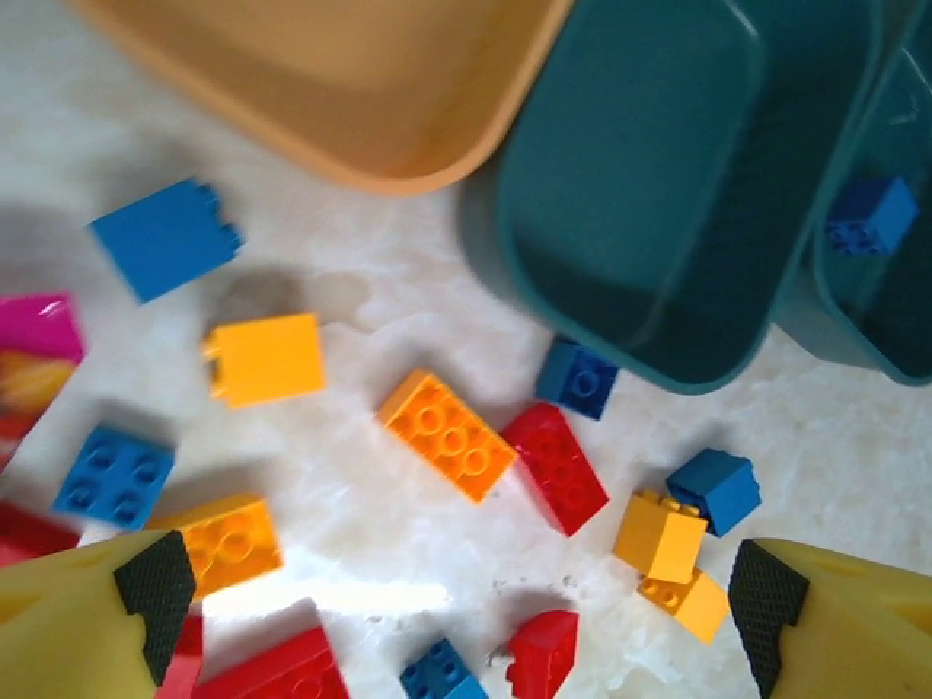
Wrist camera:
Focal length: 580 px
[request] If a robot mixed up left and right and fetched what it thought was the right one of the blue brick seen at column 166, row 239 and the red lego seen at column 564, row 487 in this image, which would it bring, the red lego seen at column 564, row 487 or the blue brick seen at column 166, row 239?
[reply] The blue brick.
[request] If a gradient fades the image to black at its bottom edge, which of the red lego seen at column 564, row 487 or the blue brick seen at column 166, row 239 would be dimmed more?
[reply] The red lego.
[request] In a depth map coloured red for near and blue for far, would the blue brick seen at column 166, row 239 be bluer than the red lego seen at column 564, row 487?
[reply] No.
[request] If a robot sorting these two by position mixed up its rule and ordered them right-to-left instead of left-to-right, which comes first, the blue brick seen at column 166, row 239 or the red lego seen at column 564, row 487?
[reply] The red lego.
[request] If a depth cutoff kept only the closer of the blue brick seen at column 166, row 239 and the red lego seen at column 564, row 487, would the blue brick seen at column 166, row 239 be cut out?
[reply] No.
